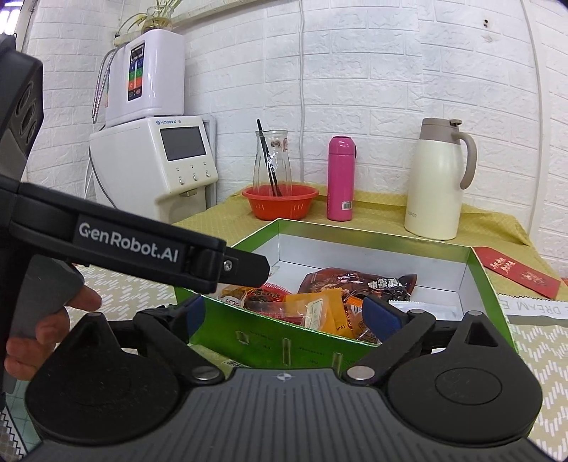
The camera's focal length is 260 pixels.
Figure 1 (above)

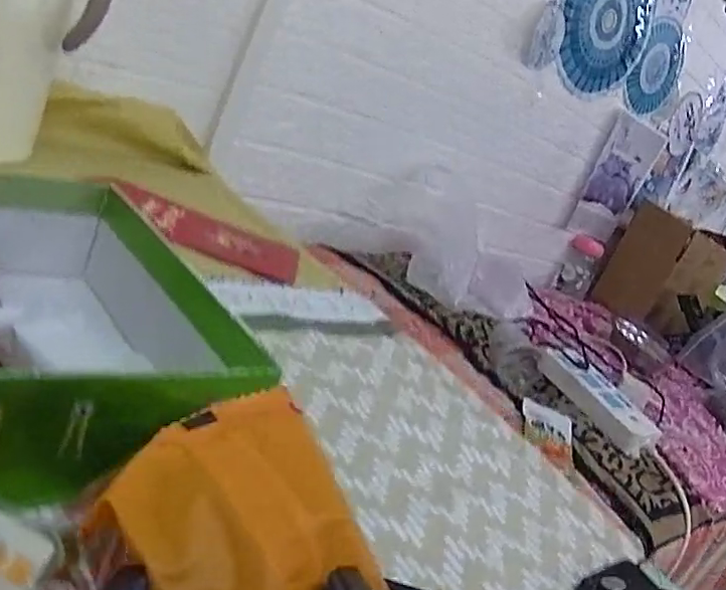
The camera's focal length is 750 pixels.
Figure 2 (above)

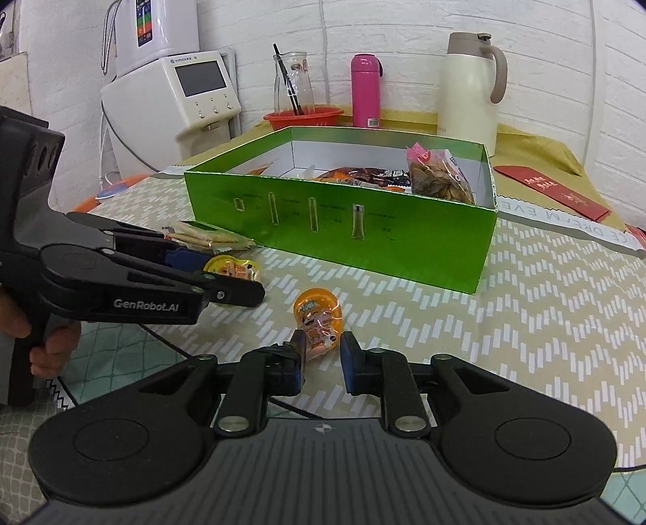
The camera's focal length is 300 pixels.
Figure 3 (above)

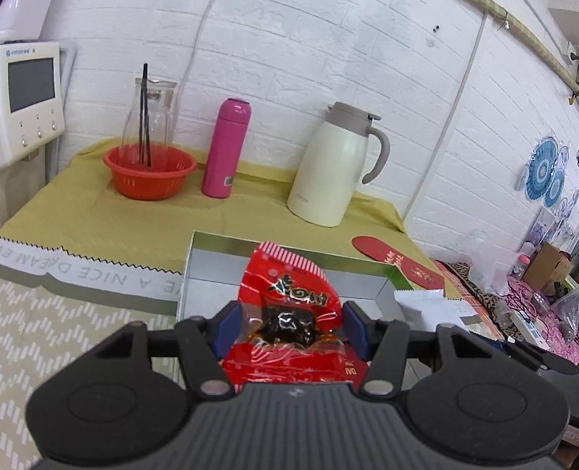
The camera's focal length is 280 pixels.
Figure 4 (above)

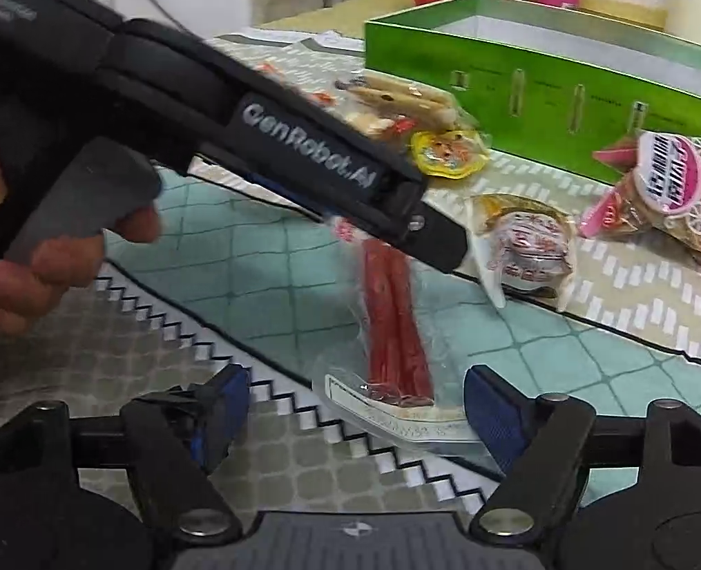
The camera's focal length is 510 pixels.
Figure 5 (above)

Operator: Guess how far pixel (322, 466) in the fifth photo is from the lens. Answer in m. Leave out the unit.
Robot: 0.149
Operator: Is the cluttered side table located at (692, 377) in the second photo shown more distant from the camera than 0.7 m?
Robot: yes
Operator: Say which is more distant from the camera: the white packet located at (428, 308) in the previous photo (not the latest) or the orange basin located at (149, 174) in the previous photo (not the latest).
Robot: orange basin
